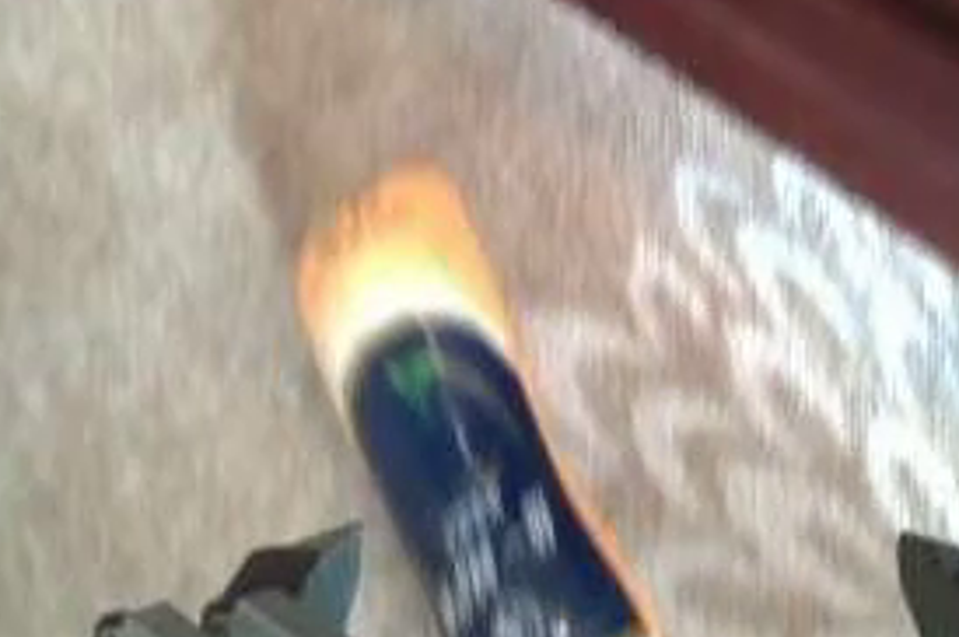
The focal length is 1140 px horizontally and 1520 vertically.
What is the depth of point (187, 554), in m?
0.369
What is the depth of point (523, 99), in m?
0.507
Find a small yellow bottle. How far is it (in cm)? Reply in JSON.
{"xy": [446, 439], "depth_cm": 34.7}
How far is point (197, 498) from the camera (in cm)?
38.1
